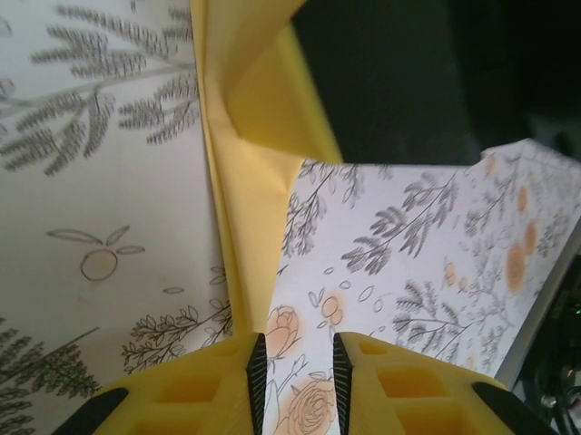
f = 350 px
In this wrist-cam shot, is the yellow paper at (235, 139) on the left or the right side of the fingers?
left

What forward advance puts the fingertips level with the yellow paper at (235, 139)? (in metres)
0.044

